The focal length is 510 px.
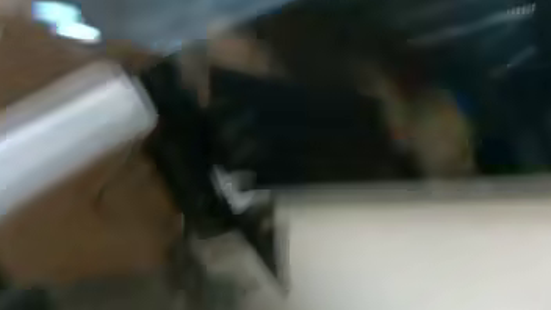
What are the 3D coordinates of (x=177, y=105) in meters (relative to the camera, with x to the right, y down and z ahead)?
(-0.097, -0.050, 0.511)

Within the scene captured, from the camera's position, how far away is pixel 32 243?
582 millimetres

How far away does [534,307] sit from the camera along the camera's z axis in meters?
0.642

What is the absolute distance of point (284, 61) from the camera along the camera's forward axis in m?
1.054

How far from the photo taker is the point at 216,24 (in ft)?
3.970

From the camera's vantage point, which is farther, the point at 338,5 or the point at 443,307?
the point at 338,5

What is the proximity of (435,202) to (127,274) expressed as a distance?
0.451 m

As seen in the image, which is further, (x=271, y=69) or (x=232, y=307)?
(x=271, y=69)

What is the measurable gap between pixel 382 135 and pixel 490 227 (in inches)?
10.71

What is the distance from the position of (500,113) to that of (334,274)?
1.246 feet

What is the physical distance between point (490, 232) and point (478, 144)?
6.24 inches

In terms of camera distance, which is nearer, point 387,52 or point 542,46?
point 542,46

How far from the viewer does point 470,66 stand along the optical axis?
80.0 centimetres

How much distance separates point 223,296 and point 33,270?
0.294 metres

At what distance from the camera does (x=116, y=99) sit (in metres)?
0.460

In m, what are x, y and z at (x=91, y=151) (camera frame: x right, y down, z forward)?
(-0.159, -0.004, 0.449)

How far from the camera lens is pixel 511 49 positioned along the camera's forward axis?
29.74 inches

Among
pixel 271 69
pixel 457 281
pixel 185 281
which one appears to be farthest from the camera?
pixel 271 69

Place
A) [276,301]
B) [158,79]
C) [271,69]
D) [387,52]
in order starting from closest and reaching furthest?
1. [158,79]
2. [387,52]
3. [276,301]
4. [271,69]

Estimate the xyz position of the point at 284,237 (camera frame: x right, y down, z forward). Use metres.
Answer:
(0.018, 0.151, 0.961)

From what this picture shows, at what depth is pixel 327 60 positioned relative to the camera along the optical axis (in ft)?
3.231

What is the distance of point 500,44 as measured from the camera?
2.516 ft

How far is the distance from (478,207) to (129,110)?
19.80 inches
